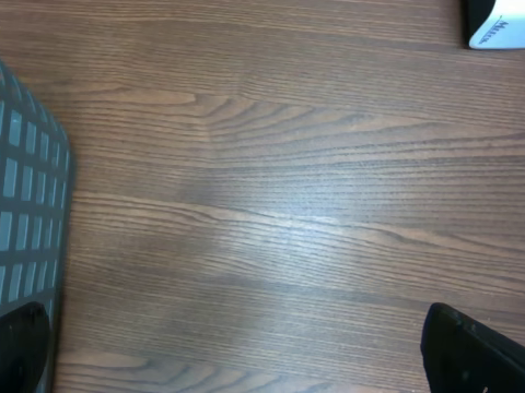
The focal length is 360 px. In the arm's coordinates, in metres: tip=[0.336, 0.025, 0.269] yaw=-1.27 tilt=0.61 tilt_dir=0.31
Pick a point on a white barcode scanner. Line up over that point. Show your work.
White barcode scanner: pixel (509, 23)
Where the gripper would land: (228, 271)
Gap right in the image ~ 0.278 m
Gap up in the image ~ 0.249 m
Image right, in the arm's axes = (cos(yaw), sin(yaw)) = (cos(-1.27), sin(-1.27)) = (0.296, -0.955)
Image up, in the arm's axes = (-sin(yaw), cos(yaw)) = (0.955, 0.296)
Move = gap right * image right + gap up * image up = 0.278 * (0.296, -0.955) + 0.249 * (0.955, 0.296) = (0.320, -0.192) m
Goal = tip + move = (0.336, 0.025) + (0.320, -0.192) = (0.656, -0.167) m
Distance to move = sqrt(0.320**2 + (-0.192)**2) = 0.373 m
Lined up to begin with (within 0.02 m)? 0.373 >= 0.02, so no
